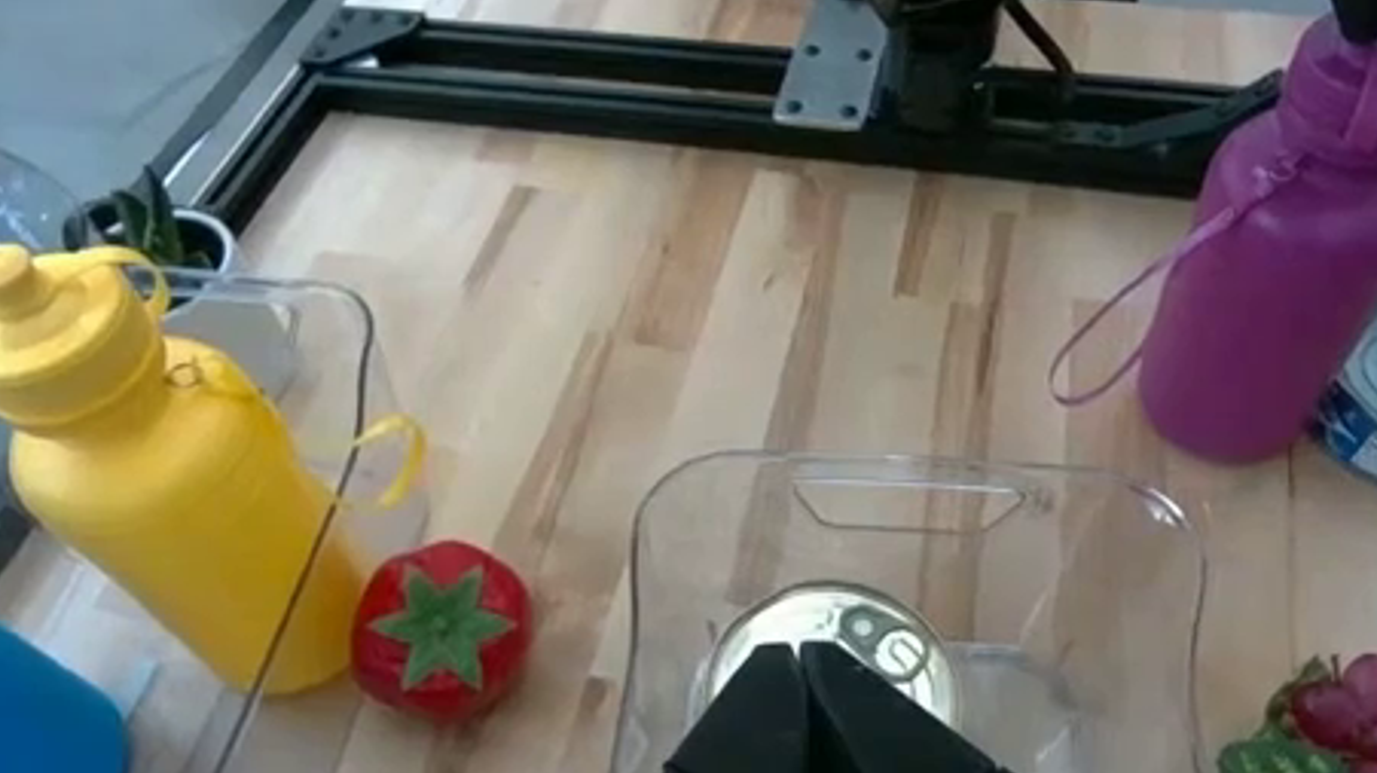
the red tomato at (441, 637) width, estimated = 6.1 centimetres.
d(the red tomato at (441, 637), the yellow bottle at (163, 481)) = 10.2 centimetres.
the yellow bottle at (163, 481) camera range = 28.4 centimetres.
